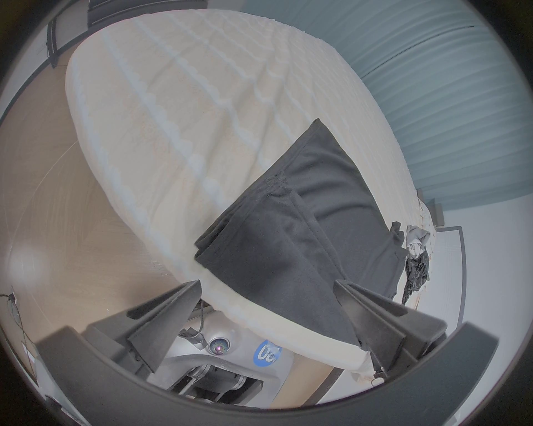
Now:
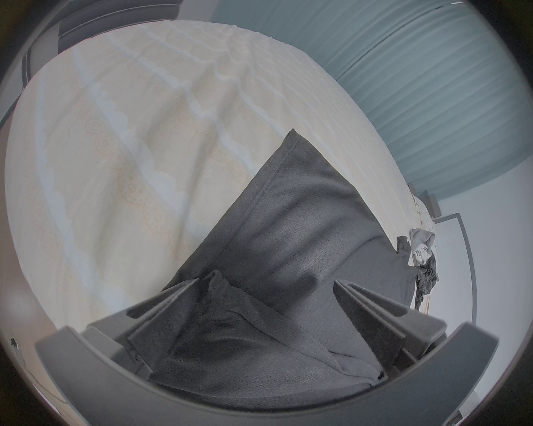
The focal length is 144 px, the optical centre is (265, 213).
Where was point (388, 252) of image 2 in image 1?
[380, 227]
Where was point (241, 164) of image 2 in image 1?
[285, 134]
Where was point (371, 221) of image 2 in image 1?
[367, 195]
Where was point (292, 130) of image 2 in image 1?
[317, 118]
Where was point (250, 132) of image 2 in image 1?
[291, 116]
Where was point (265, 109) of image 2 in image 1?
[300, 102]
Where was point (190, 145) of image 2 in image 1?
[259, 117]
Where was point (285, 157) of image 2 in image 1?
[311, 135]
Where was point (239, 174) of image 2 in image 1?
[284, 139]
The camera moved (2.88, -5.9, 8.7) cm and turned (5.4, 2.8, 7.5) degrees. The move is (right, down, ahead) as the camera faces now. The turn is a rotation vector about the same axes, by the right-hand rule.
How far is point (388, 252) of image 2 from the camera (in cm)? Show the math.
Match in image 1: (380, 227)
Lens distortion: too large to triangulate
Estimated depth ≈ 25.7 cm
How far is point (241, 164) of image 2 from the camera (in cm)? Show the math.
Match in image 1: (285, 134)
Lens distortion: too large to triangulate
Estimated depth ≈ 13.0 cm
